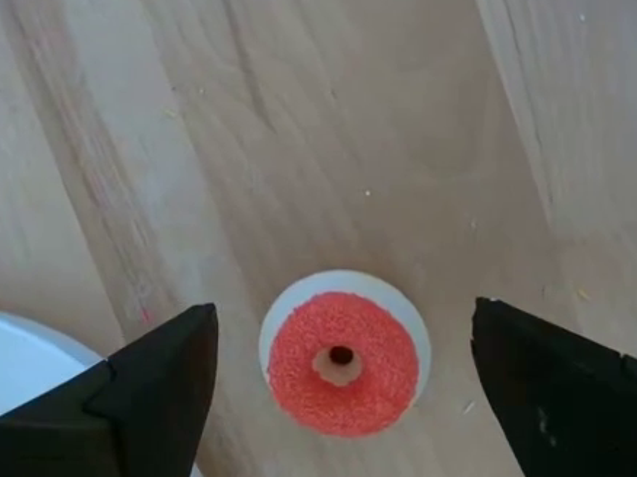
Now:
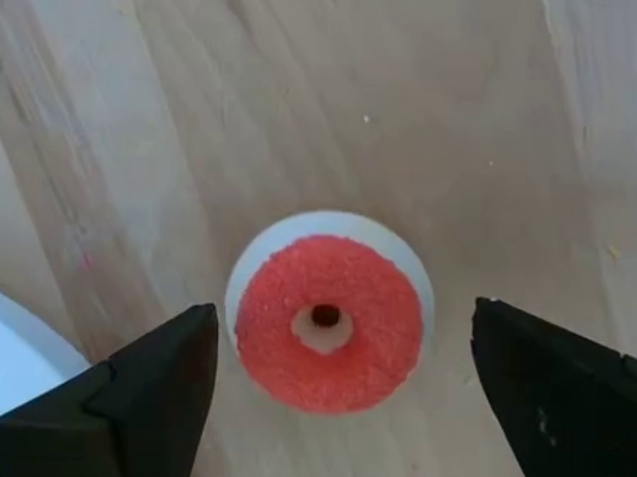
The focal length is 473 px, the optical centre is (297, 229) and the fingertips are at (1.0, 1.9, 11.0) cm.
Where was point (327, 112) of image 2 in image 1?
[336, 188]
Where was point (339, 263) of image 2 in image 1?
[348, 314]
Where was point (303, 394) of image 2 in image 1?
[323, 420]
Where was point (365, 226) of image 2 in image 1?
[368, 282]
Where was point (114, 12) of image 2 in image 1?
[164, 116]
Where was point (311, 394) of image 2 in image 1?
[330, 420]
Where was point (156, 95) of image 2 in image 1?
[198, 179]
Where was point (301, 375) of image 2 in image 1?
[321, 405]
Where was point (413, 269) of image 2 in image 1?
[409, 318]
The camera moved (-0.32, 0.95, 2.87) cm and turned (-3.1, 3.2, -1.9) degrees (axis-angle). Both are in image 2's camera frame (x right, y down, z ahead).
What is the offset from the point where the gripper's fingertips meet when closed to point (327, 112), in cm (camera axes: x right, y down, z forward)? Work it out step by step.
In image 1: (336, 188)
Lens distortion: small
Corrected for the turn = (336, 188) rotated by (3.1, -3.2, 1.9) degrees = (311, 163)
Disparity in y = 163 - 112 = 51 px
Pixels from centre = 163 - 229 = -66 px
Depth = (focal length · move down - pixels from centre · move ahead) / disparity = (473 · 0.95 - (-66) · 2.87) / 51 = (449.35 - (-189.42)) / 51 = 638.77 / 51 = 12.5 cm
Right of the camera = (x - centre x) · depth / focal length = (327 - 297) · 12.5 / 473 = 0.8 cm
Down from the camera = (y - centre y) · depth / focal length = (112 - 229) · 12.5 / 473 = -3.1 cm
Offset = (right, down, depth) - fingertips = (0.8, -3.1, 12.5) - (1.0, 1.9, 11.0) = (-0.2, -5.0, 1.5) cm
Between the fingers? no
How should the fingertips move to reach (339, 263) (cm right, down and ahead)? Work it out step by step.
In image 1: (348, 314)
Lens distortion: small
Corrected for the turn = (348, 314) rotated by (3.1, -3.2, 1.9) degrees = (319, 289)
Disparity in y = 289 - 263 = 26 px
Pixels from centre = 289 - 229 = 60 px
Depth = (focal length · move down - pixels from centre · move ahead) / disparity = (473 · 0.95 - 60 · 2.87) / 26 = (449.35 - 172.2) / 26 = 277.15 / 26 = 10.7 cm
Right of the camera = (x - centre x) · depth / focal length = (339 - 297) · 10.7 / 473 = 1.0 cm
Down from the camera = (y - centre y) · depth / focal length = (263 - 229) · 10.7 / 473 = 0.8 cm
Offset = (right, down, depth) - fingertips = (1.0, 0.8, 10.7) - (1.0, 1.9, 11.0) = (0.0, -1.1, -0.3) cm
Between the fingers? maybe
